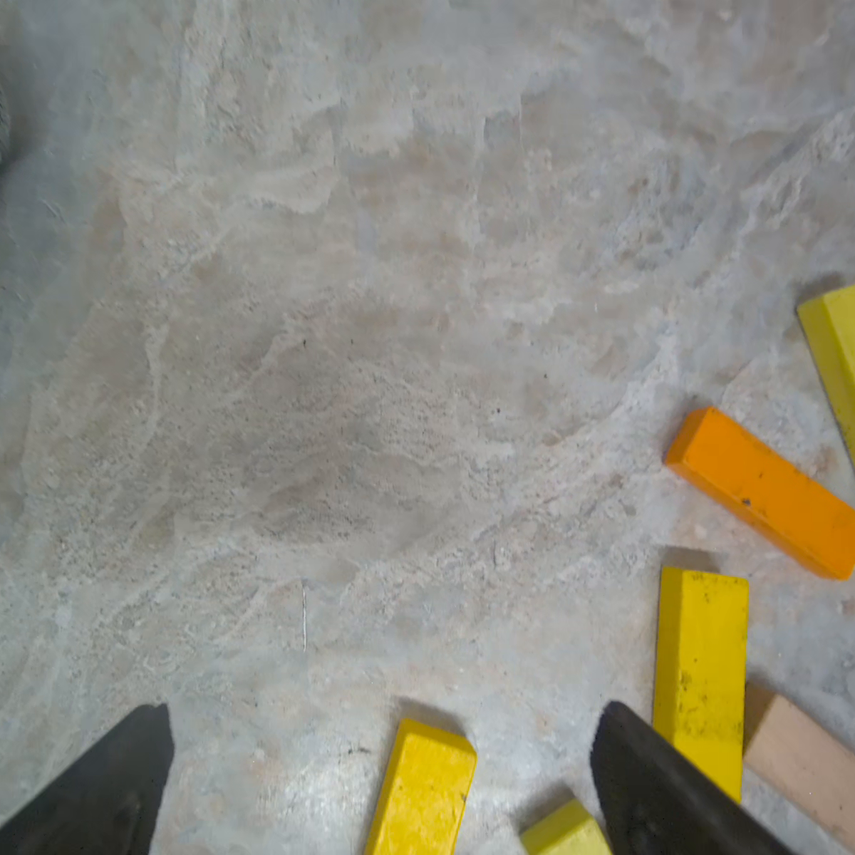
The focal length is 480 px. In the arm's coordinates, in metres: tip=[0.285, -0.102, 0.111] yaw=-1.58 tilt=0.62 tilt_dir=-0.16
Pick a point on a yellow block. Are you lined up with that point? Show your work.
Yellow block: pixel (848, 322)
Spot straight below the gripper: (354, 620)
Offset right in the picture ≈ 0.219 m
Offset up in the picture ≈ 0.120 m
Picture right, in the arm's axes = (cos(yaw), sin(yaw)) = (cos(-1.58), sin(-1.58)) = (-0.009, -1.000)
Picture up, in the arm's axes = (-sin(yaw), cos(yaw)) = (1.000, -0.009)
Move = offset right * picture right + offset up * picture up = 0.219 * (-0.009, -1.000) + 0.120 * (1.000, -0.009) = (0.118, -0.220) m
Goal = tip + move = (0.285, -0.102) + (0.118, -0.220) = (0.403, -0.322) m
Length of the move = sqrt(0.118^2 + (-0.220)^2) = 0.250 m
Lined up (within 0.02 m)? 0.250 >= 0.02, so no
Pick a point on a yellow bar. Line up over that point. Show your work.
Yellow bar: pixel (701, 625)
Spot straight below the gripper: (354, 620)
Offset right in the picture ≈ 0.139 m
Offset up in the picture ≈ -0.002 m
Picture right, in the arm's axes = (cos(yaw), sin(yaw)) = (cos(-1.58), sin(-1.58)) = (-0.009, -1.000)
Picture up, in the arm's axes = (-sin(yaw), cos(yaw)) = (1.000, -0.009)
Move = offset right * picture right + offset up * picture up = 0.139 * (-0.009, -1.000) + (-0.002) * (1.000, -0.009) = (-0.003, -0.139) m
Goal = tip + move = (0.285, -0.102) + (-0.003, -0.139) = (0.282, -0.241) m
Length of the move = sqrt((-0.003)^2 + (-0.139)^2) = 0.139 m
Lined up before the move (within 0.02 m)? 0.139 >= 0.02, so no
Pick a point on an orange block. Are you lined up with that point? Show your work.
Orange block: pixel (720, 458)
Spot straight below the gripper: (354, 620)
Offset right in the picture ≈ 0.153 m
Offset up in the picture ≈ 0.061 m
Picture right, in the arm's axes = (cos(yaw), sin(yaw)) = (cos(-1.58), sin(-1.58)) = (-0.009, -1.000)
Picture up, in the arm's axes = (-sin(yaw), cos(yaw)) = (1.000, -0.009)
Move = offset right * picture right + offset up * picture up = 0.153 * (-0.009, -1.000) + 0.061 * (1.000, -0.009) = (0.060, -0.154) m
Goal = tip + move = (0.285, -0.102) + (0.060, -0.154) = (0.345, -0.256) m
Length of the move = sqrt(0.060^2 + (-0.154)^2) = 0.165 m
Lined up (within 0.02 m)? 0.165 >= 0.02, so no
